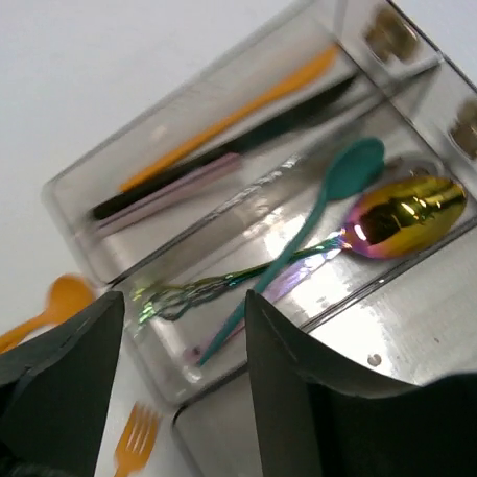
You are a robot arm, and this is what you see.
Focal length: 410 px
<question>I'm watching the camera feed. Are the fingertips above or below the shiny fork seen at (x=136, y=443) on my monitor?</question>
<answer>above</answer>
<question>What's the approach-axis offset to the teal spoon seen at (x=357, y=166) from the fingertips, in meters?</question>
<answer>approx. 0.121 m</answer>
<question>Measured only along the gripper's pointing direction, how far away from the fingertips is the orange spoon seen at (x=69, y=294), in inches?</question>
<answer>approx. 3.3 in</answer>
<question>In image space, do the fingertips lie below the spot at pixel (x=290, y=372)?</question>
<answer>no</answer>
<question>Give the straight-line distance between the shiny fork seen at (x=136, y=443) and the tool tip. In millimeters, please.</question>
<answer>approx. 170 mm</answer>
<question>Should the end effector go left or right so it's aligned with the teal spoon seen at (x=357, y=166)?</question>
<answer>right</answer>
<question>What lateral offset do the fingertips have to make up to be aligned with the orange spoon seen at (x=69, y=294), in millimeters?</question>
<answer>left 89 mm</answer>
